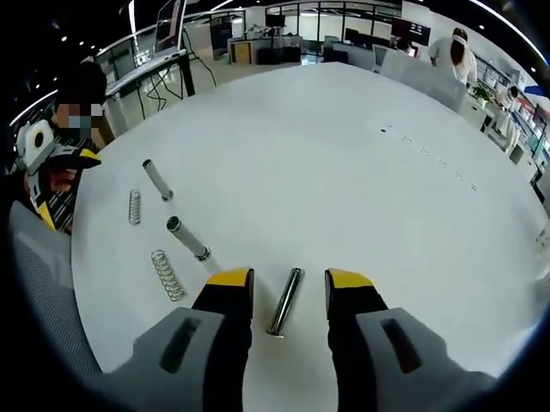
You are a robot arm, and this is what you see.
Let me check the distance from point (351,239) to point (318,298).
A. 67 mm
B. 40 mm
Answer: A. 67 mm
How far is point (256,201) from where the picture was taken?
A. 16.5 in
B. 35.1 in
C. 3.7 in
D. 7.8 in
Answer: D. 7.8 in
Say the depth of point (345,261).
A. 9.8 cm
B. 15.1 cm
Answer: B. 15.1 cm
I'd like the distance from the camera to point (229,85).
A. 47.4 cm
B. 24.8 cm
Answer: A. 47.4 cm
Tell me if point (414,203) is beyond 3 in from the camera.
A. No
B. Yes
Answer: B. Yes
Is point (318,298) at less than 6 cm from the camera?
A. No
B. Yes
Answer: A. No
